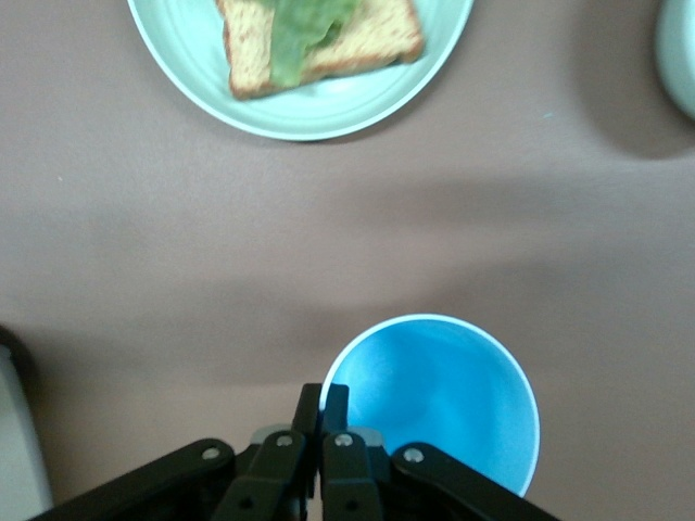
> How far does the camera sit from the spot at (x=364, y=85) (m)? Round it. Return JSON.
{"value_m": 0.26}
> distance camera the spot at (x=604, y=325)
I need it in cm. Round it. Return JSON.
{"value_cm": 29}
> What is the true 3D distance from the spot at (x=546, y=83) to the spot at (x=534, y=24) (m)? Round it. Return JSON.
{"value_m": 0.04}
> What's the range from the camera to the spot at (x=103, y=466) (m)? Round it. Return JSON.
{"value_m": 0.32}
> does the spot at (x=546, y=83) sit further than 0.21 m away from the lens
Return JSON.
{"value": true}
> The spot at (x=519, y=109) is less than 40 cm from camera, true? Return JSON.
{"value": true}
